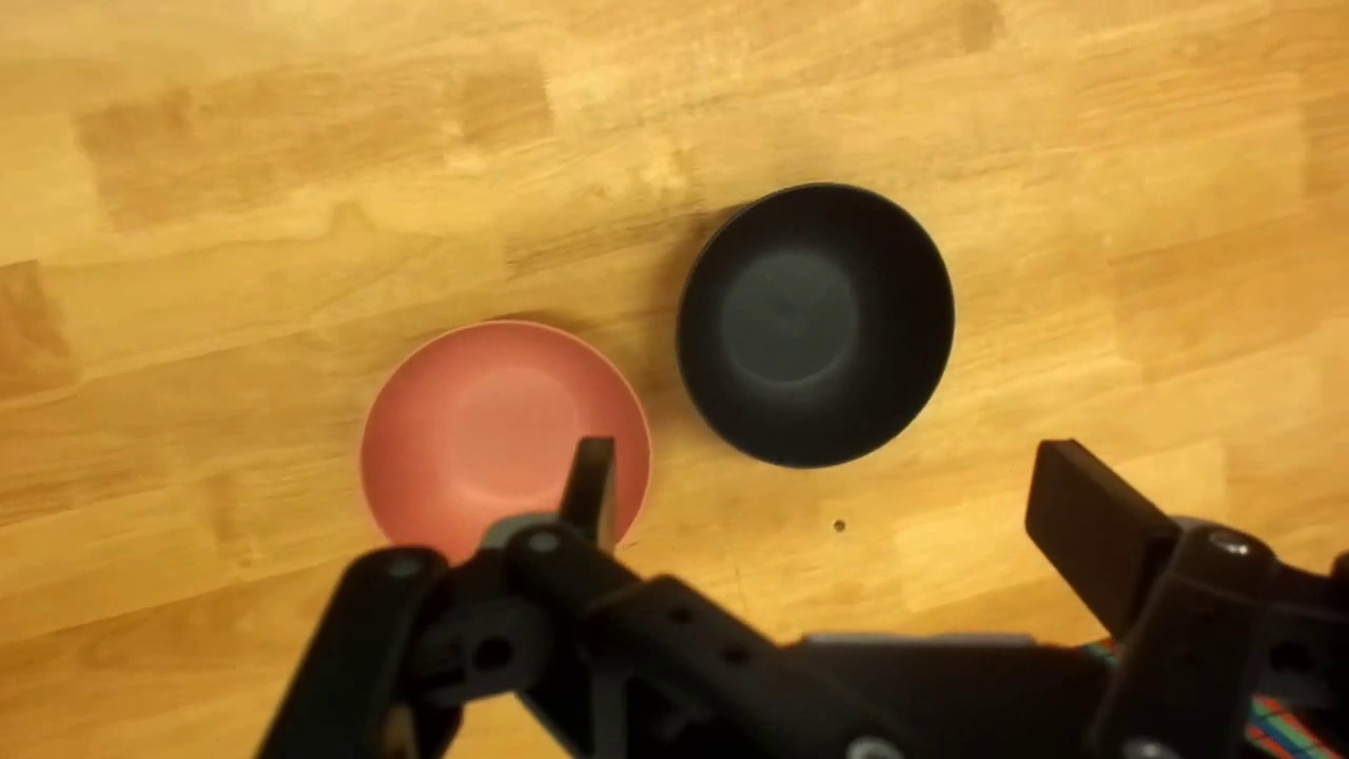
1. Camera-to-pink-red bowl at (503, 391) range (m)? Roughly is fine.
0.51
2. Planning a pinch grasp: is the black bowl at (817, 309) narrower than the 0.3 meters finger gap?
yes
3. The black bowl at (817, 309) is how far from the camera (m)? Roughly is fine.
0.52
